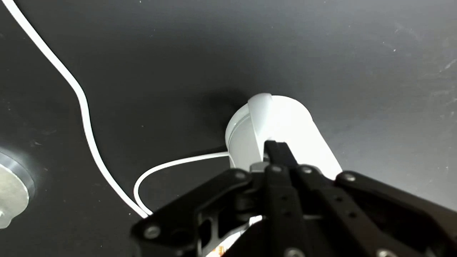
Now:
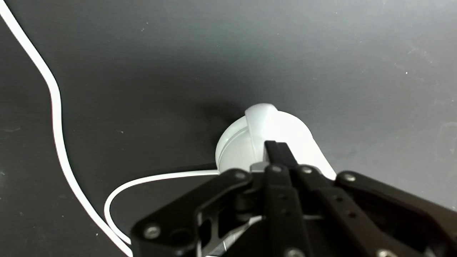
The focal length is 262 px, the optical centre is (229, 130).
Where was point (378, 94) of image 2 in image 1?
[369, 72]
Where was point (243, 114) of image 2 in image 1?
[247, 102]
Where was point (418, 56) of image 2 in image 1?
[405, 34]
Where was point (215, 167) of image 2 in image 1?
[226, 150]
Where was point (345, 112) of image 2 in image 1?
[339, 91]
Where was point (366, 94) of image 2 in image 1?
[358, 73]
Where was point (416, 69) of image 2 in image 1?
[403, 45]
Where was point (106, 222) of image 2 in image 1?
[136, 203]
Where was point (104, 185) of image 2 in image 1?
[131, 172]
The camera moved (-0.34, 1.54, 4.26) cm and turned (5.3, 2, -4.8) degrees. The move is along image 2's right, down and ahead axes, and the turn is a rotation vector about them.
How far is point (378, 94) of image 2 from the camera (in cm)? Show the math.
Same point in image 1: (369, 72)
Lens distortion: small
Corrected for the turn = (369, 72) rotated by (-5.3, -2, 4.8) degrees = (359, 109)
Disparity in x = 359 - 378 = -19 px
Pixels from centre = 359 - 229 = 130 px
Depth = (focal length × move right - pixels from centre × move ahead) / disparity = (262 × (-0.34) - 130 × 4.26) / (-19) = (-89.08 - 553.8) / (-19) = -642.88 / (-19) = 33.8 cm
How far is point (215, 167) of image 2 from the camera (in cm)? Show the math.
Same point in image 1: (226, 150)
Lens distortion: small
Corrected for the turn = (226, 150) rotated by (-5.3, -2, 4.8) degrees = (214, 174)
Disparity in y = 174 - 167 = 7 px, too small to triangulate
Depth ≈ 37.5 cm
